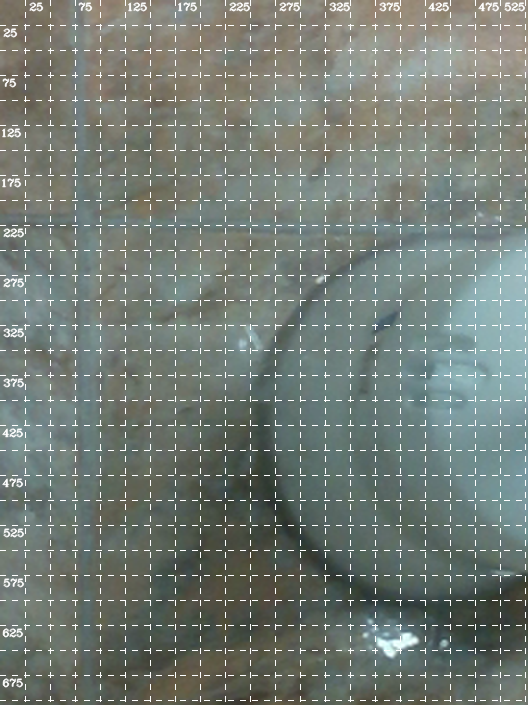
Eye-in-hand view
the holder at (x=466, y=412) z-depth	0.360 m.
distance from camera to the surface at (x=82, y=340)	0.521 m.
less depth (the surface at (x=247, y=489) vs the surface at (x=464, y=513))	The surface at (x=464, y=513).
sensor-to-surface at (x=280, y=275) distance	0.529 m.
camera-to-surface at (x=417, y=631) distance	0.526 m.
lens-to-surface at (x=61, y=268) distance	0.522 m.
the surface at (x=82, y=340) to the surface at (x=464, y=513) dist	0.196 m.
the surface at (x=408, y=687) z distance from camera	0.523 m.
